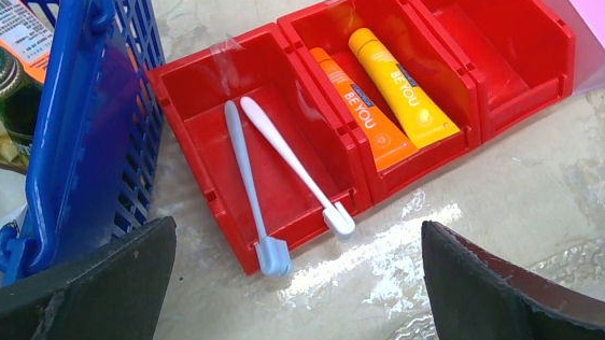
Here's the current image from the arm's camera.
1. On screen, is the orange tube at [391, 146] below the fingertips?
No.
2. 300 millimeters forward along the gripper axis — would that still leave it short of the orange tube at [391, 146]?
no
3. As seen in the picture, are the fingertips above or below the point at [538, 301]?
The fingertips appear above the point at [538, 301] in the picture.
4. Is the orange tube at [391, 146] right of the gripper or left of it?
Right for the orange tube at [391, 146].
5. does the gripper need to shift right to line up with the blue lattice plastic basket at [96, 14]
no
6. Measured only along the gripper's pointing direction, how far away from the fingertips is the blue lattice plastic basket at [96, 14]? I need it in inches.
Approximately 4.4 inches.
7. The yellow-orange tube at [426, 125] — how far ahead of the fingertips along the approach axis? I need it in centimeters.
Roughly 19.3 centimeters ahead of the tips.
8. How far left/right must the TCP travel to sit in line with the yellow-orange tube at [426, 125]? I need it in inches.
Maybe 4.1 inches to the right.
